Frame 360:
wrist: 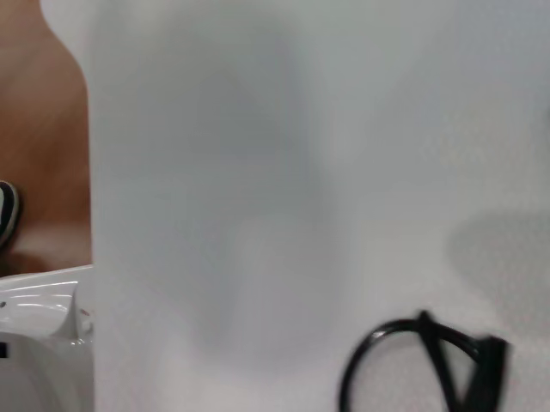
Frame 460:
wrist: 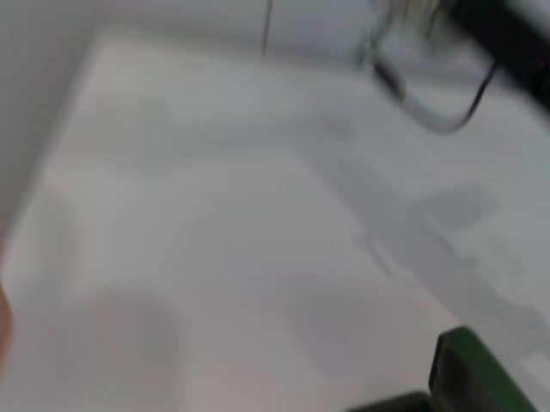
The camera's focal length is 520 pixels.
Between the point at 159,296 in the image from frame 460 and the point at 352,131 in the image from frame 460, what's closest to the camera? The point at 159,296 in the image from frame 460
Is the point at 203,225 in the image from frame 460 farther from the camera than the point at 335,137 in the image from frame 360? Yes
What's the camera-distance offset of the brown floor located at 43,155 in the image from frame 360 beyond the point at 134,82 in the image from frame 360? 869 mm
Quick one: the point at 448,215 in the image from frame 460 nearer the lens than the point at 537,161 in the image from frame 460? Yes
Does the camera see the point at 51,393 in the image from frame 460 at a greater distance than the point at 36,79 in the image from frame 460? No
